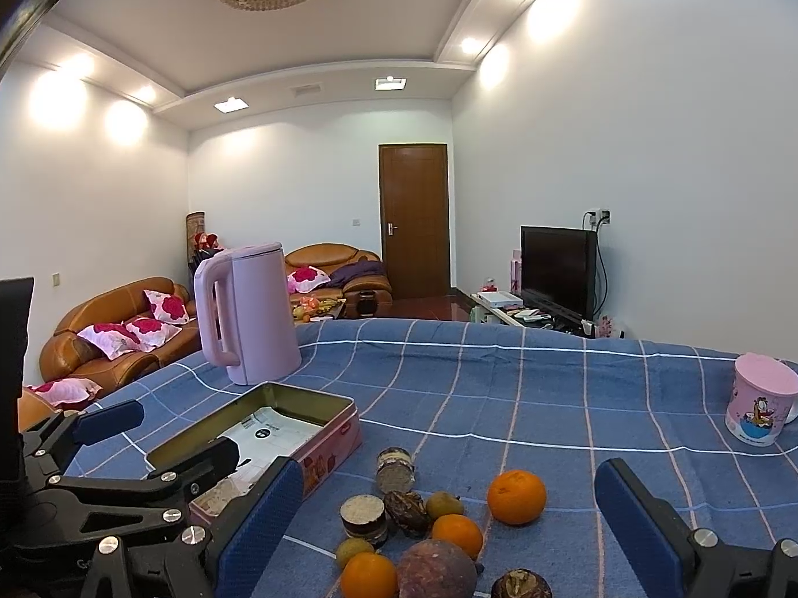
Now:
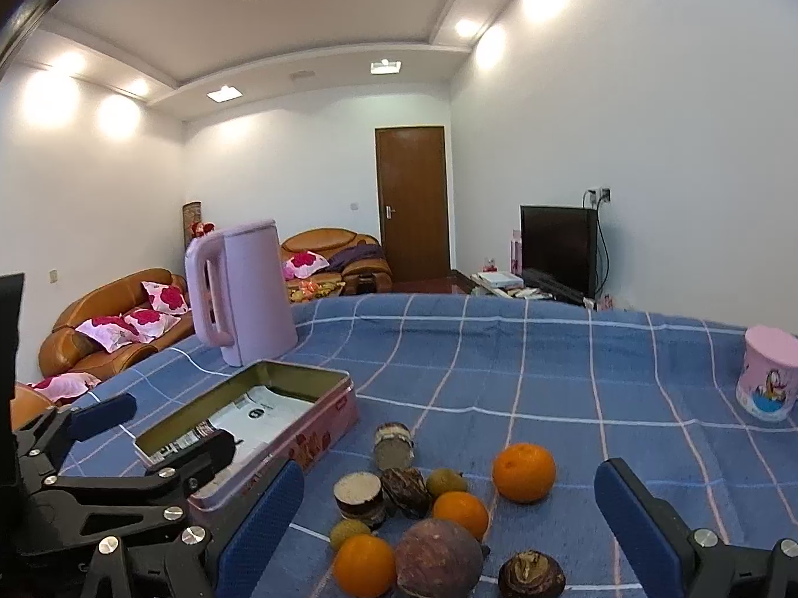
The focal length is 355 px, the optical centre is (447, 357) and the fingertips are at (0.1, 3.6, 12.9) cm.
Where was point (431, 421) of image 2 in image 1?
[430, 446]
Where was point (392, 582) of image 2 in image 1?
[394, 596]
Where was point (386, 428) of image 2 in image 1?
[389, 453]
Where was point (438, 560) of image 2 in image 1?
[436, 577]
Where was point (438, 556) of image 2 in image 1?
[436, 573]
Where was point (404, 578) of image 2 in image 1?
[405, 592]
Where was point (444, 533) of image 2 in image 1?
[442, 552]
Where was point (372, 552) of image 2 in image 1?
[375, 568]
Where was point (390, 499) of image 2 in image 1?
[392, 520]
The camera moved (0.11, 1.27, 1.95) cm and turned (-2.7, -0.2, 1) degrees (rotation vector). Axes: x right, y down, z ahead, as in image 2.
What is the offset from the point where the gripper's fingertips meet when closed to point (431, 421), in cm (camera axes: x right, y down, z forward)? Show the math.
Same point in image 1: (430, 446)
Lens distortion: small
Without the rotation = (430, 446) rotated by (2.7, 0.2, -1) degrees = (433, 429)
Disparity in y = 429 - 421 = 8 px, too small to triangulate
Estimated depth: about 34.5 cm
Right of the camera = (x - centre x) * depth / focal length = (431 - 447) * 34.5 / 355 = -1.6 cm
Down from the camera = (y - centre y) * depth / focal length = (421 - 357) * 34.5 / 355 = 6.2 cm
Offset = (right, down, depth) - fingertips = (-1.6, 6.2, 34.5) - (0.1, 3.6, 12.9) = (-1.7, 2.6, 21.6) cm
If I closed now, would that point be between the fingertips? no
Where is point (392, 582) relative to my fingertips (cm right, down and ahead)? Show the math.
Same point in image 1: (394, 596)
Lens distortion: too large to triangulate
Estimated depth: about 17.2 cm
Right of the camera: about -3.1 cm
Down from the camera: about 12.9 cm
Offset = (right, down, depth) - fingertips = (-3.1, 12.9, 17.2) - (0.1, 3.6, 12.9) = (-3.2, 9.3, 4.3) cm
If I closed now, would that point be between the fingertips? no
